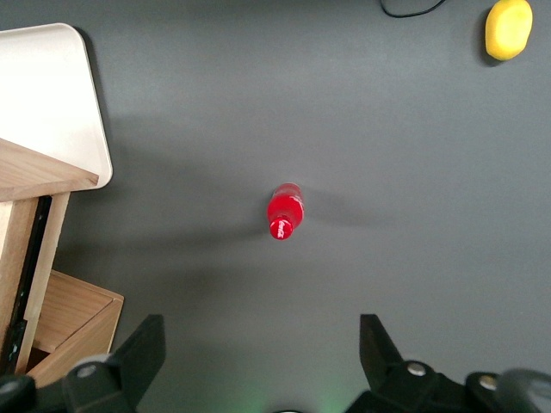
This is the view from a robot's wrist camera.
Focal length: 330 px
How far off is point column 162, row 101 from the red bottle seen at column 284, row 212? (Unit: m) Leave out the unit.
0.305

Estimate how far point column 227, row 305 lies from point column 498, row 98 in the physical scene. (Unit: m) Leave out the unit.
0.583

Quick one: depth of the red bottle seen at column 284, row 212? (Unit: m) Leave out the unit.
0.419

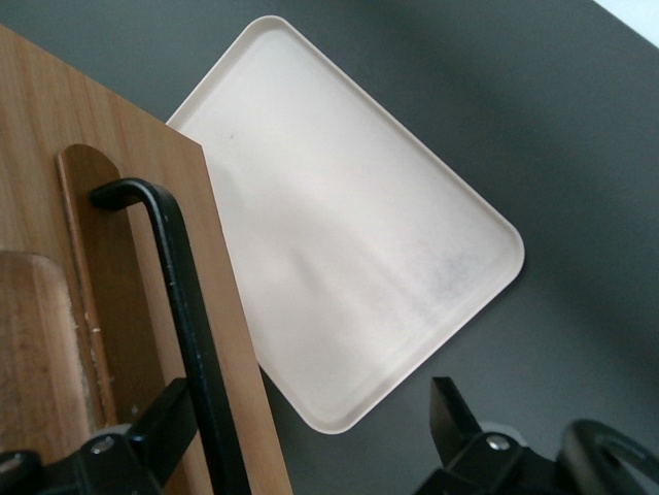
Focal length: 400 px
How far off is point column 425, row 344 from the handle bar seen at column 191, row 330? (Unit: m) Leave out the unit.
0.277

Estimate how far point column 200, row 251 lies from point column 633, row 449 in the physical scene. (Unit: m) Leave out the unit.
0.207

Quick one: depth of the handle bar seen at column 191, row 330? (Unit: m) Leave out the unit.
0.139

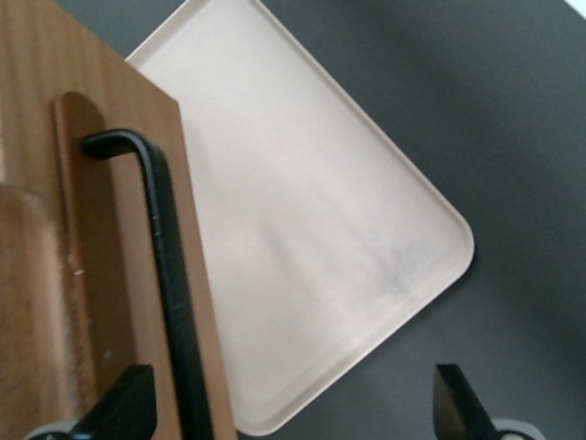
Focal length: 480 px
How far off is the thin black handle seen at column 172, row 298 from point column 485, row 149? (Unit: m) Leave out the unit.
0.321

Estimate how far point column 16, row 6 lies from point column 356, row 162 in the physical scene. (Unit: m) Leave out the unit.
0.298

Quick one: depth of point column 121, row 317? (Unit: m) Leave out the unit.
0.178

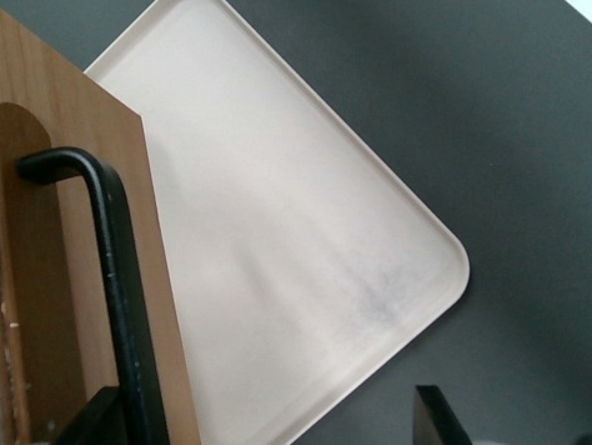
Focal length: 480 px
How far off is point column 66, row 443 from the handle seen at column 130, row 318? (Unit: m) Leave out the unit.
0.042

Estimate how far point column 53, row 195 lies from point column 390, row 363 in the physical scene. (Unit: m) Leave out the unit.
0.282

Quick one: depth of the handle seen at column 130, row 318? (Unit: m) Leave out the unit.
0.145

